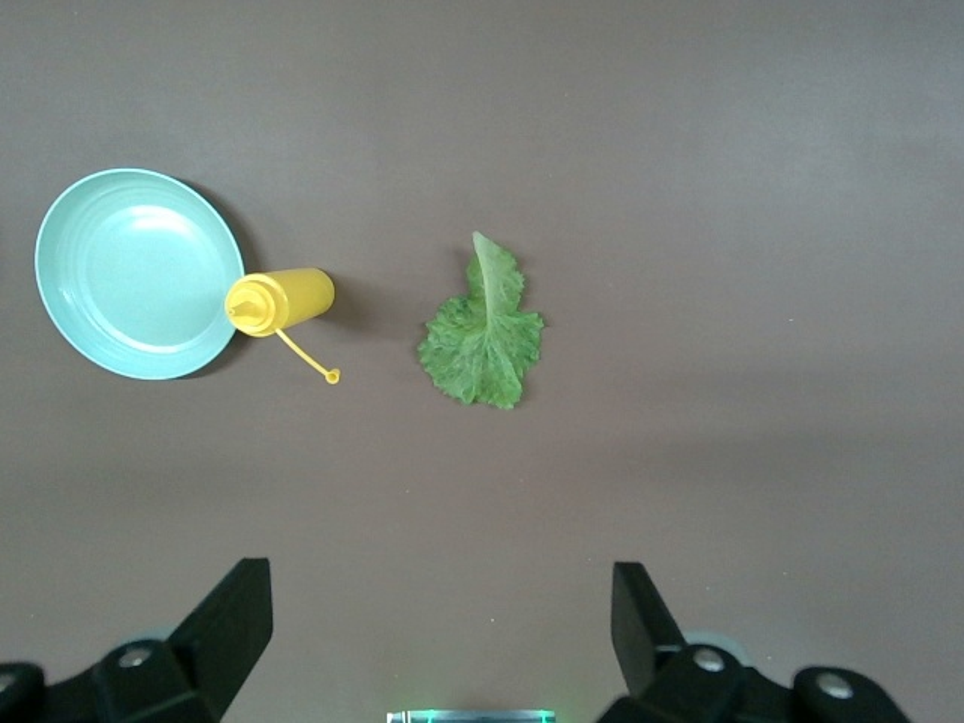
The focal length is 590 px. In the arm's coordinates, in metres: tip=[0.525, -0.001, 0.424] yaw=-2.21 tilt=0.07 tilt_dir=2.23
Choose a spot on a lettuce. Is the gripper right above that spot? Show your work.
Lettuce: pixel (484, 333)
Spot straight below the gripper: (478, 347)
Gap right in the image ≈ 0.006 m
Gap up in the image ≈ 0.014 m
Image right, in the arm's axes = (cos(yaw), sin(yaw)) = (cos(-2.21), sin(-2.21)) = (-0.597, -0.803)
Image up, in the arm's axes = (-sin(yaw), cos(yaw)) = (0.803, -0.597)
Move = gap right × image right + gap up × image up = 0.006 × (-0.597, -0.803) + 0.014 × (0.803, -0.597) = (0.008, -0.013) m
New position = tip + move = (0.525, -0.001) + (0.008, -0.013) = (0.533, -0.014) m
Length of the move = √(0.008² + (-0.013)²) = 0.015 m
Lined up (within 0.02 m)? 0.015 < 0.02, so yes
